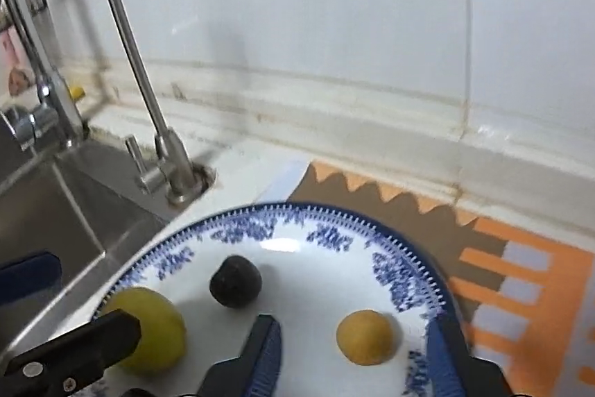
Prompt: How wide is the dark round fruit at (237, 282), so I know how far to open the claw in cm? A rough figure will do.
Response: 3 cm

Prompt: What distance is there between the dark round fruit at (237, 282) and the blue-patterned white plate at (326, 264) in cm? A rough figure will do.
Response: 5 cm

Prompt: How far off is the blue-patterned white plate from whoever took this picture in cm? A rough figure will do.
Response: 25 cm

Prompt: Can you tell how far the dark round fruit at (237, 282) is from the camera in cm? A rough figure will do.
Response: 23 cm

